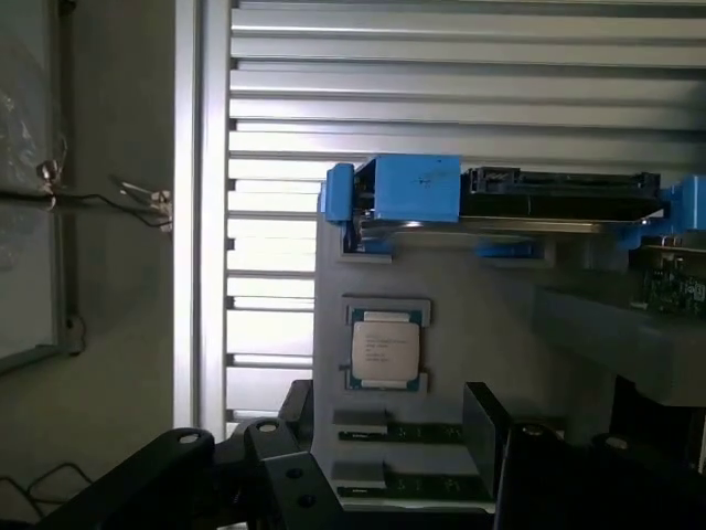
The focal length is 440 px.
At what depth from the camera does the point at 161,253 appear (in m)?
1.126

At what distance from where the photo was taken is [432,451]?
28.9cm

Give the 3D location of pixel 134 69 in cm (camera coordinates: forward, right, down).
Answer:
(109.0, -55.3, -51.0)

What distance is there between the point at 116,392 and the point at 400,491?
1.115 metres

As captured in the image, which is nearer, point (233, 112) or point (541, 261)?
point (541, 261)

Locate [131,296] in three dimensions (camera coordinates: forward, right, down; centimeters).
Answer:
(113.7, -58.0, 6.9)

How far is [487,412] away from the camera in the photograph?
0.118 meters

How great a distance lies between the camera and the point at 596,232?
14.3 centimetres

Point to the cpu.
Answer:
[385,346]

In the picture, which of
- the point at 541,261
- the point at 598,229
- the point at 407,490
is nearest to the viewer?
the point at 598,229

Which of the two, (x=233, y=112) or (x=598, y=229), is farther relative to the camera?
(x=233, y=112)

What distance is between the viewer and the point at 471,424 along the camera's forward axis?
13.2cm

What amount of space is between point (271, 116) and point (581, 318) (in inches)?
8.85

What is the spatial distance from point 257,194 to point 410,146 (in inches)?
4.26

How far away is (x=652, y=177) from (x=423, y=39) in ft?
0.659

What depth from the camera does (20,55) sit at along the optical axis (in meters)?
0.961

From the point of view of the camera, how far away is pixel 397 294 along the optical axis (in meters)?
0.287

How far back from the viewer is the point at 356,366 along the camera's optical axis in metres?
0.277
